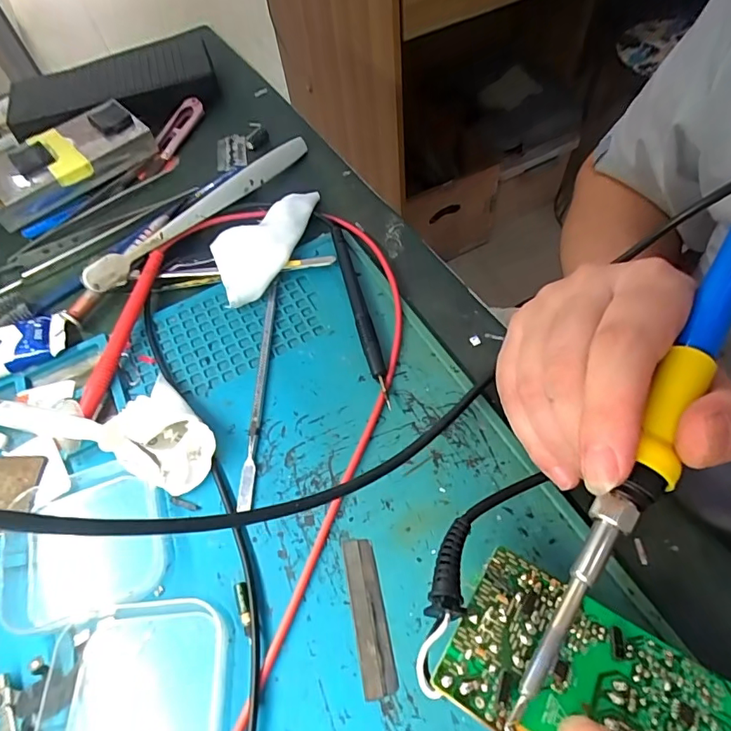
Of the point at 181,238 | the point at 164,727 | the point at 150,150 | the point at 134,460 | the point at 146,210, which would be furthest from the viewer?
the point at 150,150

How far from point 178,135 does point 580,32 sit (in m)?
1.200

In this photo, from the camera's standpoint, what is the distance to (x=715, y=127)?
24.6cm

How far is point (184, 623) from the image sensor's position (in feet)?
0.665

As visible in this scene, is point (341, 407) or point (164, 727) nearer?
point (164, 727)

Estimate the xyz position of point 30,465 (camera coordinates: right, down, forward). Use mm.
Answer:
(-165, 49, 241)

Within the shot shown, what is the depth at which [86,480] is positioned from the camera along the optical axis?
0.235 meters

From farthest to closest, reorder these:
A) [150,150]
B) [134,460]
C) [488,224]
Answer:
[488,224] → [150,150] → [134,460]

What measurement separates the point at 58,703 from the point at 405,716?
0.439 feet

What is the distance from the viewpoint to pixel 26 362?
27.3 centimetres

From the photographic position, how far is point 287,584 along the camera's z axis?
207mm

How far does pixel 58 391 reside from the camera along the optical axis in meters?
0.266

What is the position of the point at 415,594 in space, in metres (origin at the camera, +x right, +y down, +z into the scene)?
(0.020, 0.094, 0.201)

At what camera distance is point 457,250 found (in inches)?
52.46

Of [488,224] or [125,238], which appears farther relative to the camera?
[488,224]

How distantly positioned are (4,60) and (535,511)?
232.9 centimetres

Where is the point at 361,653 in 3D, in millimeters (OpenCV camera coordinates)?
(-2, 112, 191)

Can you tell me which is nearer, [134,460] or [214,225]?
[134,460]

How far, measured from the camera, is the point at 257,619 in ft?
0.665

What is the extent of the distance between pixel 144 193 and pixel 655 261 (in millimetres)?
336

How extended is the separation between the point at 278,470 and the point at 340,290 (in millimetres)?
114

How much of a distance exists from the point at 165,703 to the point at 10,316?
23.3 cm

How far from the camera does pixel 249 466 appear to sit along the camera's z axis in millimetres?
232
